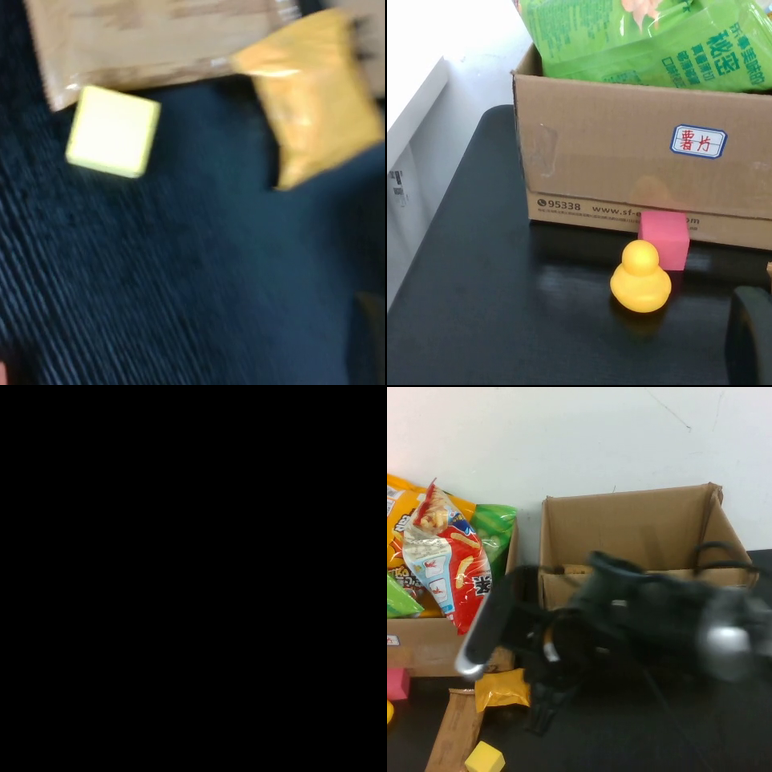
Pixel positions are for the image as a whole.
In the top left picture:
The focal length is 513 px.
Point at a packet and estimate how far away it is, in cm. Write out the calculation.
Location: (314, 92)
Endpoints: (288, 25), (335, 165)
Apparent size = sqrt((335 - 288)**2 + (165 - 25)**2) = 148 px
Real size ~ 8.2 cm
Distance from the camera = focal length * real size / apparent size = 513 * 8.2 / 148 = 28.4 cm
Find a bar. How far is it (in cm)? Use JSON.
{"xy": [157, 38], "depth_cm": 27.7}
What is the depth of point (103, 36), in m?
0.272
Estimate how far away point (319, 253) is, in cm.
30.2
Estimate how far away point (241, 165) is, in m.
0.293
